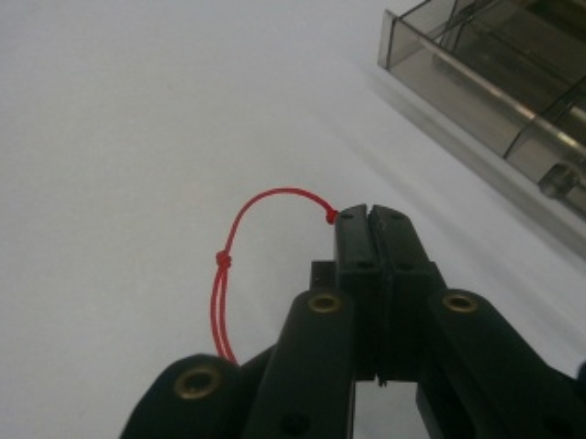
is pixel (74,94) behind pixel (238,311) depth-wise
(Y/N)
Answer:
Y.
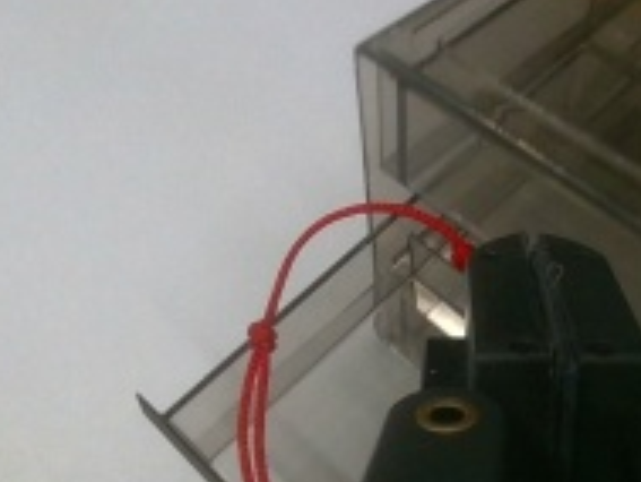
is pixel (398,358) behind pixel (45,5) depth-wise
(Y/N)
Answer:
N.
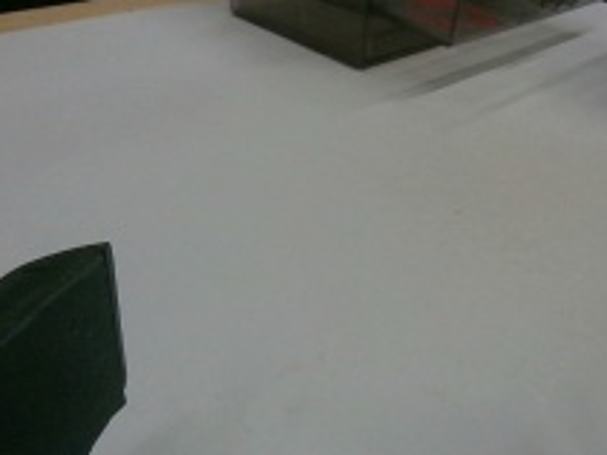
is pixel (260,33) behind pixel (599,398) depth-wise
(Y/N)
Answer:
Y.
